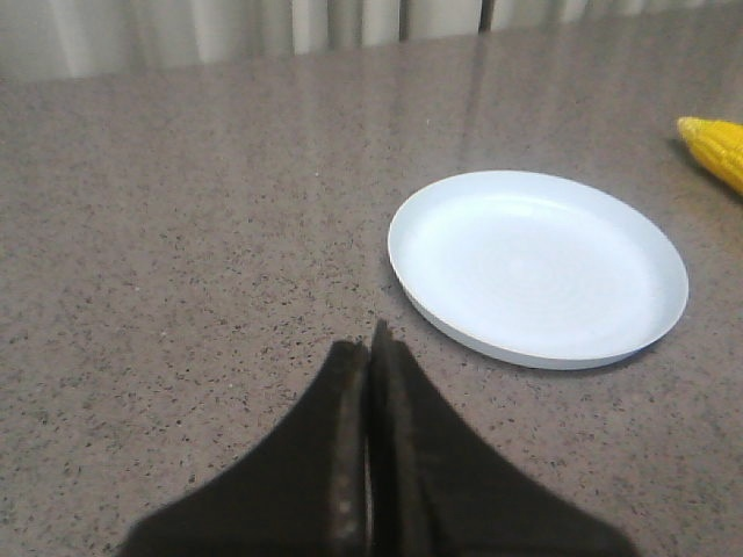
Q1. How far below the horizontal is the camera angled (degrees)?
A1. 41 deg

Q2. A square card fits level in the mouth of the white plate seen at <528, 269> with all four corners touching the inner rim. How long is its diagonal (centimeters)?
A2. 17.3 cm

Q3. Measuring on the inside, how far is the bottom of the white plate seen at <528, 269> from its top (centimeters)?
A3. 1.8 cm

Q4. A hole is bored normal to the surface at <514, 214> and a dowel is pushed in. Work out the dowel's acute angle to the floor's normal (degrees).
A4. 9 deg

